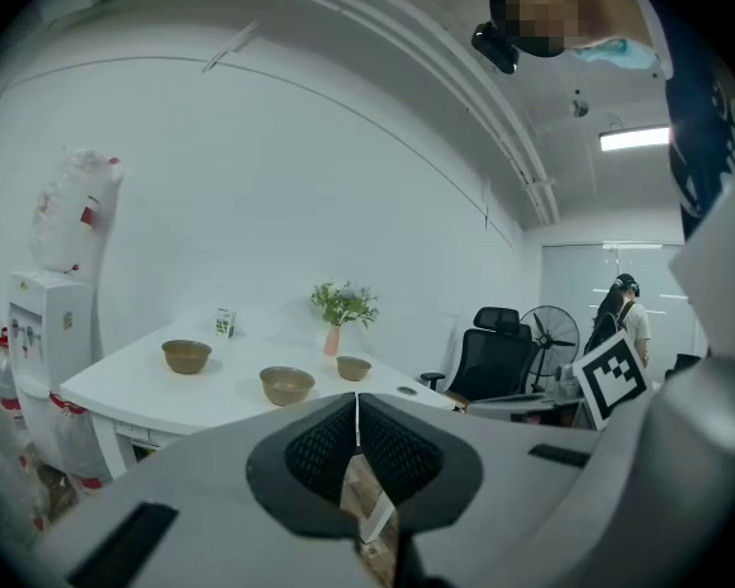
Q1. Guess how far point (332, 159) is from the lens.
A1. It's roughly 89.7 centimetres from the lens.

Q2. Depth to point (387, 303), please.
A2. I'd estimate 111.0 centimetres.

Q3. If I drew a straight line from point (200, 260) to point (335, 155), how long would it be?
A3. Just about 85.4 centimetres.

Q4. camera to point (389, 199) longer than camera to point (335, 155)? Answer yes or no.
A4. yes

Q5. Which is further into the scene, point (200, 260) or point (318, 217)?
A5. The more distant is point (318, 217).

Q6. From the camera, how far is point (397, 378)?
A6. I'd estimate 66.4 centimetres.

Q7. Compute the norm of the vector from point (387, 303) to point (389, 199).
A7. Roughly 63.2 centimetres.

